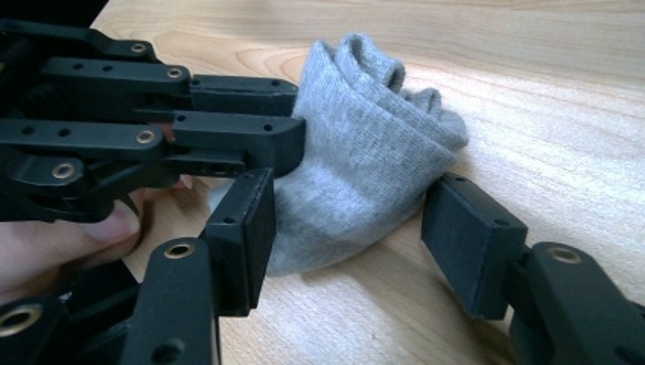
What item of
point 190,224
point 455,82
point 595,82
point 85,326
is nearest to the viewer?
point 85,326

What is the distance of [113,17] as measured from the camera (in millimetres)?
365

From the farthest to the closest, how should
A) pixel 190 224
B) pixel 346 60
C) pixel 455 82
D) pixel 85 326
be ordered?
pixel 190 224 > pixel 455 82 > pixel 346 60 > pixel 85 326

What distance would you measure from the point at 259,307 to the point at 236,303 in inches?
2.45

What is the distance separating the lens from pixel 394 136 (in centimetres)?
7.7

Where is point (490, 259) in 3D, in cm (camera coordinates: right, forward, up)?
(3.4, 6.6, -1.6)

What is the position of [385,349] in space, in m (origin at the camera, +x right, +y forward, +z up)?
(0.020, 0.101, -0.051)

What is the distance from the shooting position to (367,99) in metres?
0.077

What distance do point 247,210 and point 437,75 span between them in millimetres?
99

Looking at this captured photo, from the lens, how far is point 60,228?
12.6cm

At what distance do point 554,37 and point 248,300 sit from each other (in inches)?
5.14

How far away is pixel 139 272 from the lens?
0.170 metres

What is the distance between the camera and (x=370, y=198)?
0.273ft

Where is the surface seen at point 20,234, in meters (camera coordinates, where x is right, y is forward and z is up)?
(-0.112, 0.122, -0.020)

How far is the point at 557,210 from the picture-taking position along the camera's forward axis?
94 millimetres

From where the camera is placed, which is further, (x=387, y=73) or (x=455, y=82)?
(x=455, y=82)

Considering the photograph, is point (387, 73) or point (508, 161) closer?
point (387, 73)

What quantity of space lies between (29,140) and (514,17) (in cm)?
16.1

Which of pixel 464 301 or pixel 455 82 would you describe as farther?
pixel 455 82

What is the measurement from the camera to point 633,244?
8.3 cm

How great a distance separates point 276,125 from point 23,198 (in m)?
0.068

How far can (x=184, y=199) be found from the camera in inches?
6.96

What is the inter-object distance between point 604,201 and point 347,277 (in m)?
0.078
